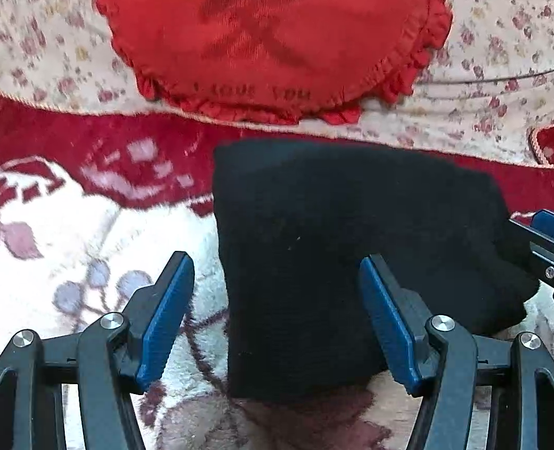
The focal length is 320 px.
Q: From where this photo was taken, how far away is the surface at (x=148, y=213) (mm)? A rough figure will do.
A: 229
Q: Taking depth into account, what's the distance between the surface at (x=358, y=120) and the surface at (x=92, y=3) (mm)? A rough figure will do.
A: 427
Q: Is the surface at (x=358, y=120) more remote from the camera than the surface at (x=149, y=131)? True or false?
A: true
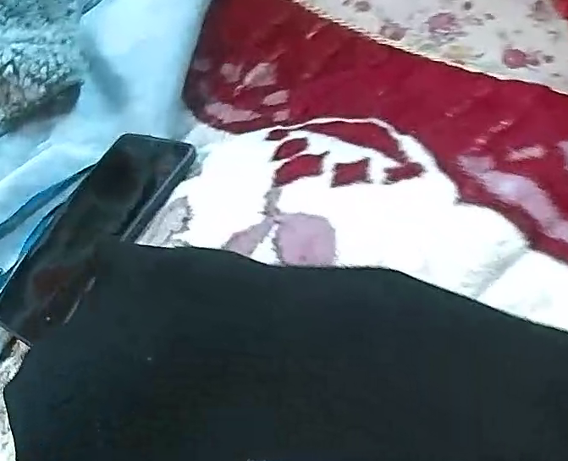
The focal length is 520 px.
Q: From where this photo was taken, how far away is the surface at (x=143, y=148) (mm)? A rough figure will do.
A: 353
Q: Taking depth into account, what's the distance between the surface at (x=143, y=148) and the surface at (x=455, y=436) (mm)? A rough figure will do.
A: 291
Q: Is the surface at (x=455, y=436) more remote from the camera than the surface at (x=159, y=8)? True or false?
A: false
